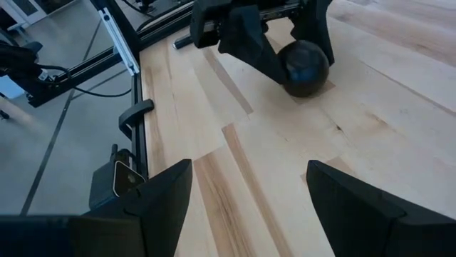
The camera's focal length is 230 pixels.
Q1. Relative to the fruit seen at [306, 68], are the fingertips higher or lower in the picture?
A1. lower

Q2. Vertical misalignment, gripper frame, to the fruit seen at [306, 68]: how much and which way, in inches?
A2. up: 1.3 inches

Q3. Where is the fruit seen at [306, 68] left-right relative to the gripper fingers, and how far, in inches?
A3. right: 2.6 inches

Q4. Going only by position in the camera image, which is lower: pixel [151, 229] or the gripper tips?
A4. pixel [151, 229]

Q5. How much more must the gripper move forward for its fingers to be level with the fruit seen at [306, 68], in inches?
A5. 5.5 inches

